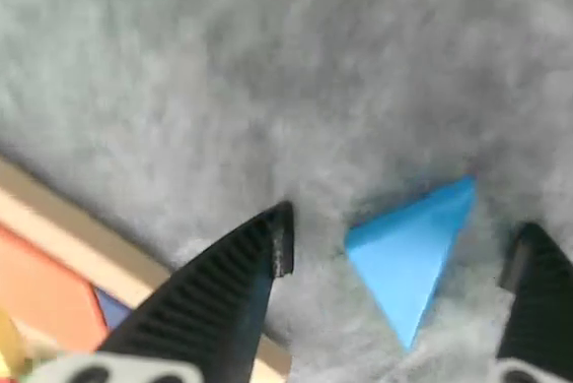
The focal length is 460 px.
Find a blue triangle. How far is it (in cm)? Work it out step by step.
Location: (410, 254)
Endpoints: (354, 226), (444, 266)
Size in the image = √((444 − 354)² + (266 − 226)²) = 98 px
True size ≈ 2.4 cm
Distance = focal length × true size ÷ size in the image = 460 × 2.4 ÷ 98 = 11.3 cm
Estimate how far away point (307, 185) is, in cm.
11.9
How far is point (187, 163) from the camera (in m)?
0.122
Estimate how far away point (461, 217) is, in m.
0.106
